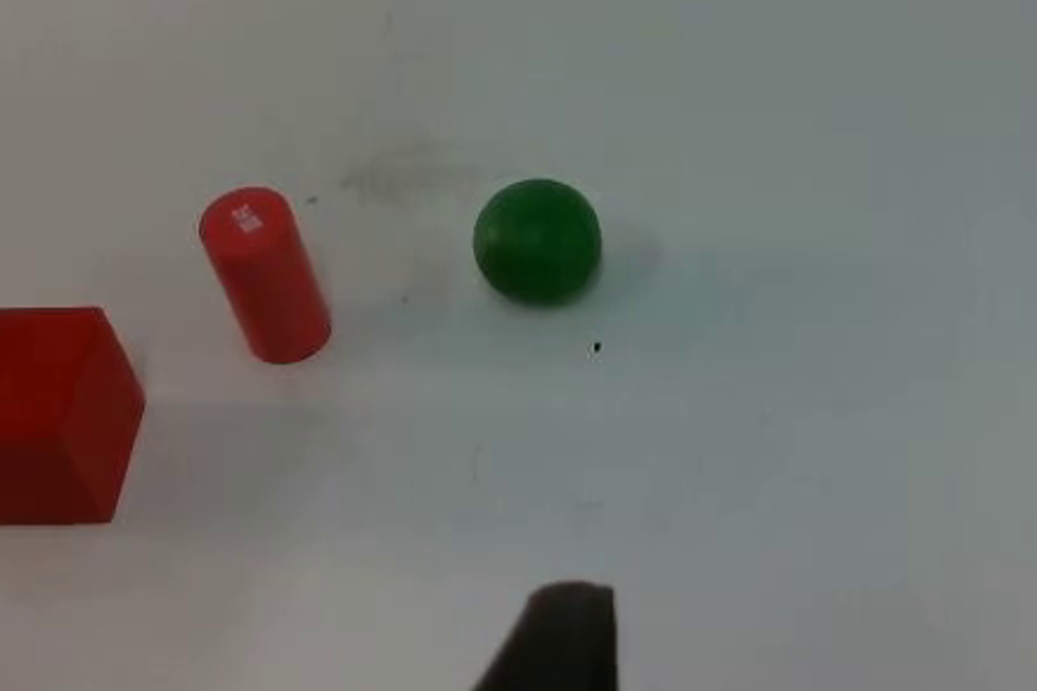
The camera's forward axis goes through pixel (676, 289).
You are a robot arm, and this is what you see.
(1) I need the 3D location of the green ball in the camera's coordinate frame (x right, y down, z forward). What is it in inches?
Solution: (-1.9, -0.8, 19.0)
